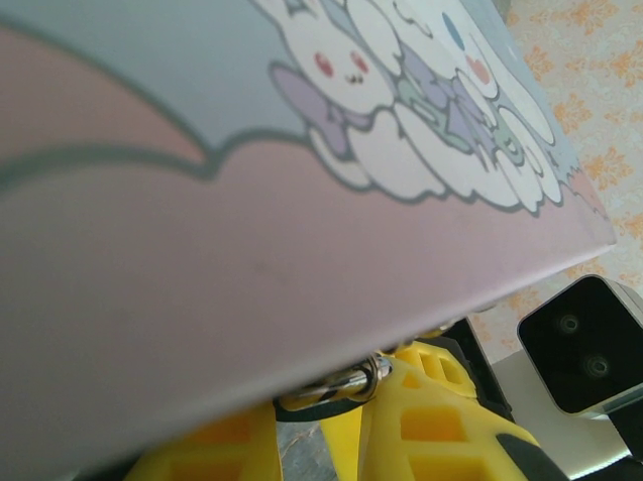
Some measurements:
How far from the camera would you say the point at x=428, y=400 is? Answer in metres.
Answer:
0.073m.
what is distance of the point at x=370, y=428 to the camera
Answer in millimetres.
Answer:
72mm.
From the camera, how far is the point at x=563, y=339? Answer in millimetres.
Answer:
153mm.
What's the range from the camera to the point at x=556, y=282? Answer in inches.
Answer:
23.1in.
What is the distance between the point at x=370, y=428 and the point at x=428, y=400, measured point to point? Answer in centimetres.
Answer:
1.2cm.
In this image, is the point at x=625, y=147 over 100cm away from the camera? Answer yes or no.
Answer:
No.
